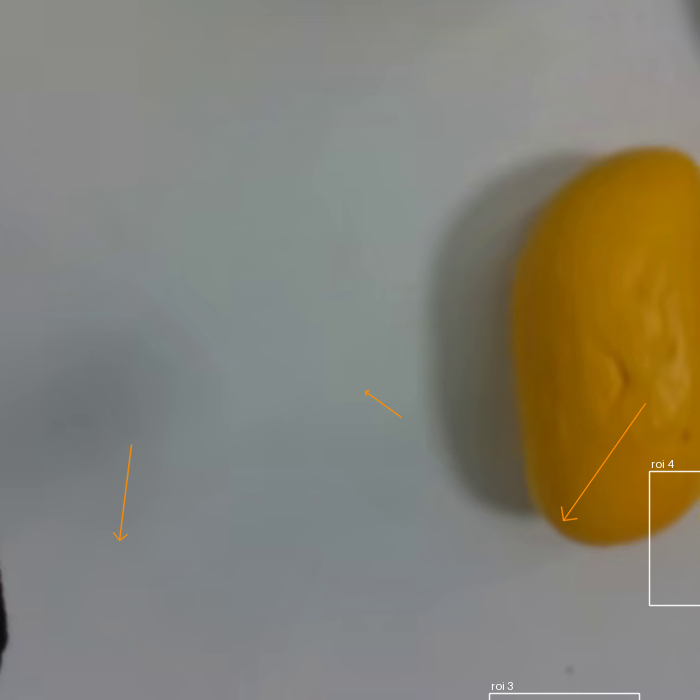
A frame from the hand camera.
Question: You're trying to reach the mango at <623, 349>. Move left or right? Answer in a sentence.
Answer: I'd say right.

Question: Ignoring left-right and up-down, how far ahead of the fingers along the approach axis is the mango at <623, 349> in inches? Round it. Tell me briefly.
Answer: Estimated 4 inches.

